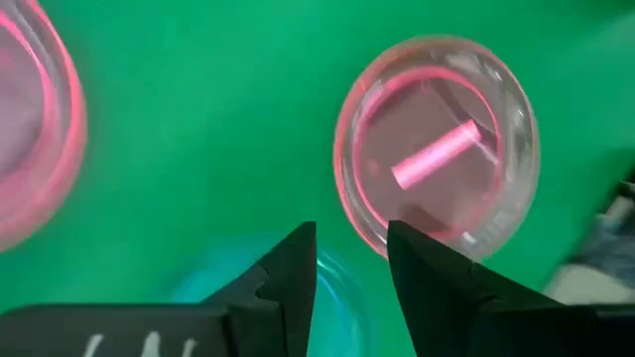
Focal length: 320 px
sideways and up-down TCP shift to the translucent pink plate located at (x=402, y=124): right 1.9 inches; up 0.6 inches
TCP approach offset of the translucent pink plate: 5.1 inches
